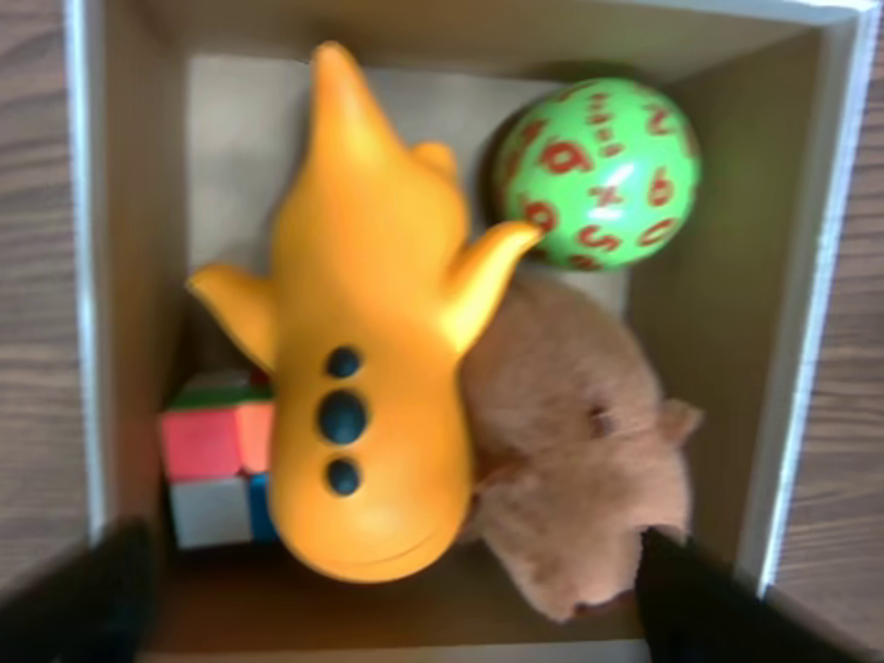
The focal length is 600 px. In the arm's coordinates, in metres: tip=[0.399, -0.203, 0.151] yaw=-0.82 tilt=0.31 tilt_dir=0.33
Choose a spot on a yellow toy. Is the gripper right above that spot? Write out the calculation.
Yellow toy: at (358, 325)
Spot straight below the gripper: (368, 434)
Offset right in the picture: about -0.002 m
Offset up in the picture: about 0.025 m
Picture right, in the arm's axes = (cos(yaw), sin(yaw)) = (cos(-0.82), sin(-0.82)) = (0.682, -0.731)
Picture up, in the arm's axes = (-sin(yaw), cos(yaw)) = (0.731, 0.682)
Move = offset right * picture right + offset up * picture up = -0.002 * (0.682, -0.731) + 0.025 * (0.731, 0.682) = (0.017, 0.019) m
Target = tip + move = (0.399, -0.203) + (0.017, 0.019) = (0.416, -0.184) m
Length of the move = sqrt(0.017^2 + 0.019^2) = 0.025 m
Lined up (within 0.02 m)? 0.025 >= 0.02, so no
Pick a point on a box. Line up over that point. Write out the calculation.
Box: at (186, 65)
Spot straight below the gripper: (368, 434)
Offset right in the picture: about -0.059 m
Offset up in the picture: about 0.108 m
Picture right, in the arm's axes = (cos(yaw), sin(yaw)) = (cos(-0.82), sin(-0.82)) = (0.682, -0.731)
Picture up, in the arm's axes = (-sin(yaw), cos(yaw)) = (0.731, 0.682)
Move = offset right * picture right + offset up * picture up = -0.059 * (0.682, -0.731) + 0.108 * (0.731, 0.682) = (0.039, 0.117) m
Target = tip + move = (0.399, -0.203) + (0.039, 0.117) = (0.438, -0.086) m
Length of the move = sqrt(0.039^2 + 0.117^2) = 0.123 m
Lined up to begin with (within 0.02 m)? 0.123 >= 0.02, so no
